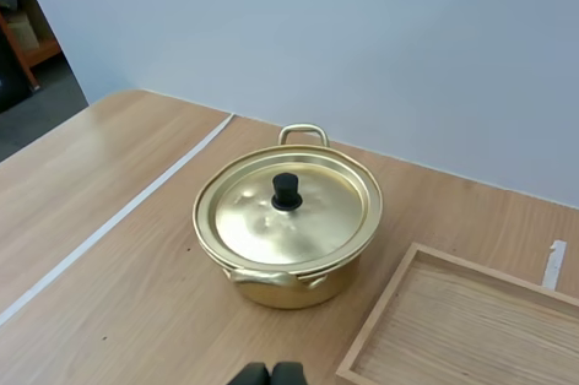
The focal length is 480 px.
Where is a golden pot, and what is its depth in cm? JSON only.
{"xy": [288, 217], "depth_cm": 41.2}
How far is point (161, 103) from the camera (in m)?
0.700
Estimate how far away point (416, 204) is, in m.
0.531
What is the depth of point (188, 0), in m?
0.576
